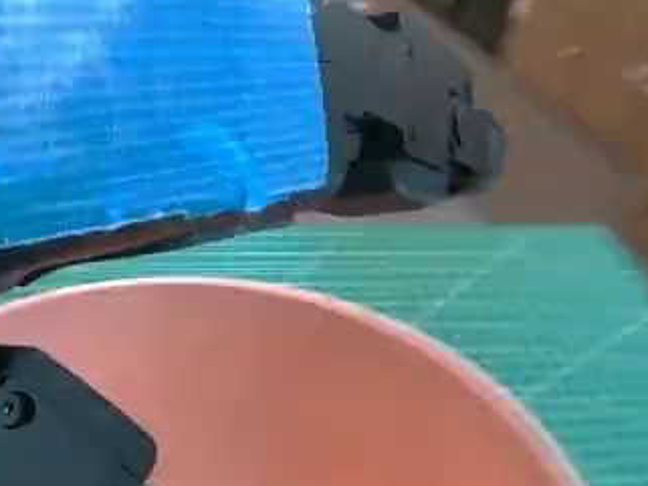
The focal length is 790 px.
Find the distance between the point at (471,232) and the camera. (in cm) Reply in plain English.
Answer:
From where the picture was taken, the point at (471,232) is about 48.6 cm away.
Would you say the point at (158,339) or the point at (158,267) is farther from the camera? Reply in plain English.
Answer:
Of the pair the point at (158,339) and the point at (158,267), the one farther out is the point at (158,267).
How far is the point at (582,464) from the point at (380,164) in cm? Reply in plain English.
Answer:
Straight-line distance, the point at (582,464) to the point at (380,164): 26.4 cm.
